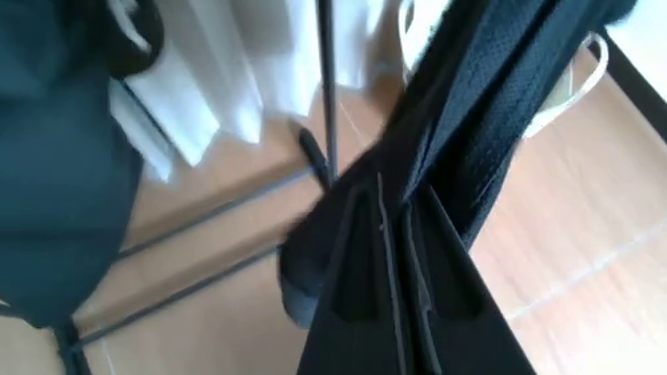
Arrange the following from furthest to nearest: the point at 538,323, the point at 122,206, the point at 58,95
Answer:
the point at 538,323 > the point at 122,206 > the point at 58,95

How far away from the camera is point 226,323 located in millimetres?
1062

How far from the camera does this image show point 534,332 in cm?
105.5

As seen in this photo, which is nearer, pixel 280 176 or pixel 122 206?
pixel 122 206

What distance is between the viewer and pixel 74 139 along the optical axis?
35.8 centimetres

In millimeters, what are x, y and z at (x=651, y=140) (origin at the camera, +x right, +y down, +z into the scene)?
(953, -141, 1261)

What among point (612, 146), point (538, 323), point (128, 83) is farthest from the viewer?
point (612, 146)

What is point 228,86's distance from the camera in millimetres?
981

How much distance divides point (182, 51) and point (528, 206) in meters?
0.94

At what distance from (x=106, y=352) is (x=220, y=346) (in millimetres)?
263

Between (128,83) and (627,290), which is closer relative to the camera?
(128,83)

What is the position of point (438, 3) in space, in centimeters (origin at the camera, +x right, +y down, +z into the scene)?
(25.7, -44.9, 107.5)

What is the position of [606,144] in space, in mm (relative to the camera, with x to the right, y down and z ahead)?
(807, -127, 1255)

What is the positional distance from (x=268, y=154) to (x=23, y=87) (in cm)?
93.4

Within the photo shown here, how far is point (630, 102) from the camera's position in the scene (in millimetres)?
1314

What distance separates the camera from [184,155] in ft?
3.67

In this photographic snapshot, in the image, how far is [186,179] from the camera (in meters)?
1.20

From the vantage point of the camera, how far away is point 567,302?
1084mm

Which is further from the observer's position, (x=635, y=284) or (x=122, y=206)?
(x=635, y=284)

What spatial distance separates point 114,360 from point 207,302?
0.794 feet

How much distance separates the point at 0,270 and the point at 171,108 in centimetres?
68.1

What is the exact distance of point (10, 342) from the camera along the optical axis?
1037 mm

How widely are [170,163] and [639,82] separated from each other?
135.8 cm
